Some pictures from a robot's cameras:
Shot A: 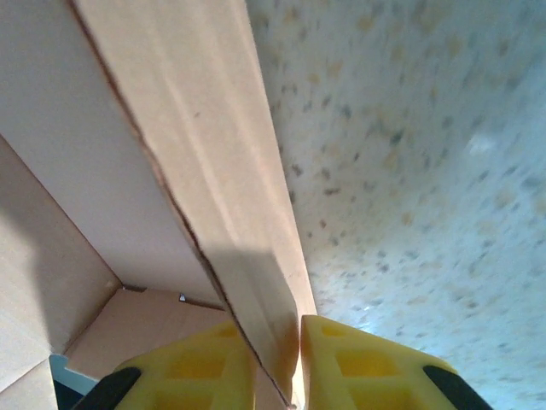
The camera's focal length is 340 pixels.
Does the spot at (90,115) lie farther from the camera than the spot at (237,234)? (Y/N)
Y
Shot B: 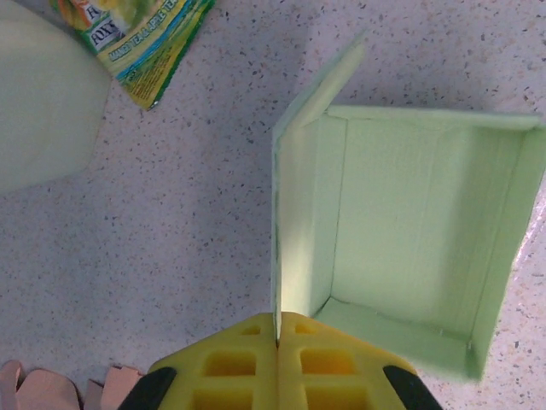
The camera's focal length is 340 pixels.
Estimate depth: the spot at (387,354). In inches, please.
2.7
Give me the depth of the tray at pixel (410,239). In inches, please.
8.6
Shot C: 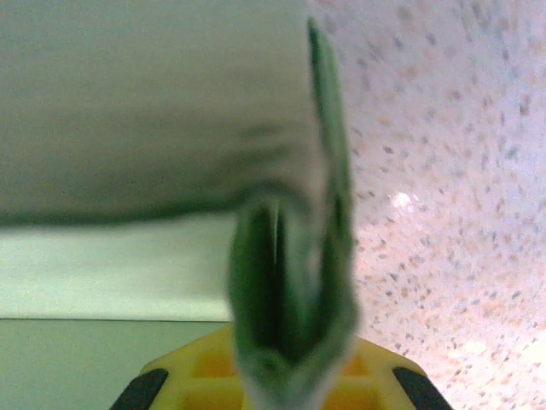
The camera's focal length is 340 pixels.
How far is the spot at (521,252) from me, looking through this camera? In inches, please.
4.6
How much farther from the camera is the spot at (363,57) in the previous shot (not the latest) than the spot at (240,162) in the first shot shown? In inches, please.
5.9
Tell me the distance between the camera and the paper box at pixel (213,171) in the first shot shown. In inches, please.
2.1
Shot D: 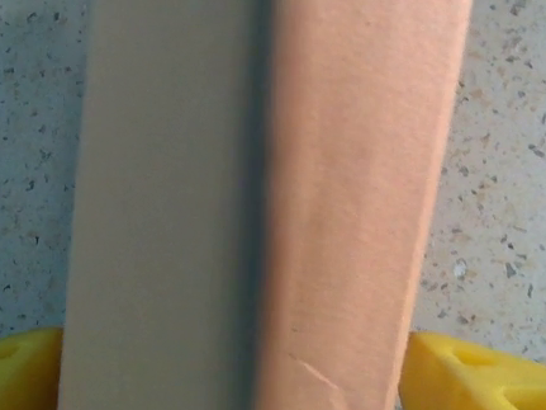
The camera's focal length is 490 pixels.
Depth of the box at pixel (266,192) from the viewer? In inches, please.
2.4
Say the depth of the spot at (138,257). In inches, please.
2.6
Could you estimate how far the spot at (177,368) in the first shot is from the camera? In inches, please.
2.7
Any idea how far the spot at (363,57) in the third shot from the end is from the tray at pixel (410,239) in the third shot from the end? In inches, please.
4.8
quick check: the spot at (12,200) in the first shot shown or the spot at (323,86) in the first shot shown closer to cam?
spot at (323,86) in the first shot shown
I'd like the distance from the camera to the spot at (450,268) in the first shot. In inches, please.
3.5
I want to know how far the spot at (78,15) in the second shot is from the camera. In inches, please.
9.1
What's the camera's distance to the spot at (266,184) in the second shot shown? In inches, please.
10.1
